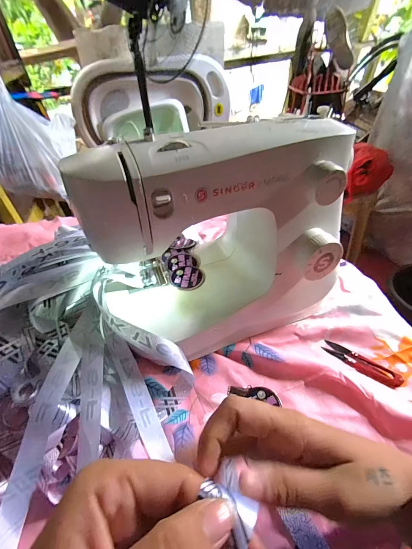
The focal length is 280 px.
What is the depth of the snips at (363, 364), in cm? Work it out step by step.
Edge pixels: (322, 346), (402, 385)
Actual span ≈ 12.5 cm
Span in pixels = √((402 - 322)² + (385 - 346)²) = 89 px
Distance = focal length · actual span / span in pixels = 280 · 12.5 / 89 = 39.3 cm
